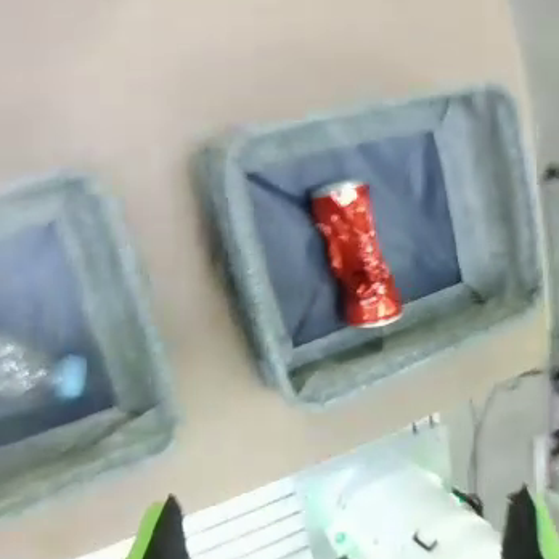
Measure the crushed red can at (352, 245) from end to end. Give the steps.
Real size ≈ 12.6 cm
Endpoints: (335, 183), (376, 326)
Size in the image = sqrt((376 - 335)^2 + (326 - 183)^2) = 149 px
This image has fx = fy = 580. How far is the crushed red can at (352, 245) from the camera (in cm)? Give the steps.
Depth = focal length * real size / size in the image = 580 * 12.6 / 149 = 49.0 cm
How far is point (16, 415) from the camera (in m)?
0.430
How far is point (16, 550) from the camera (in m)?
0.457
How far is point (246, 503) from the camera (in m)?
0.719
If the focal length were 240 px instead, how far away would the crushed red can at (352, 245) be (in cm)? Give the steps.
Depth = focal length * real size / size in the image = 240 * 12.6 / 149 = 20.3 cm
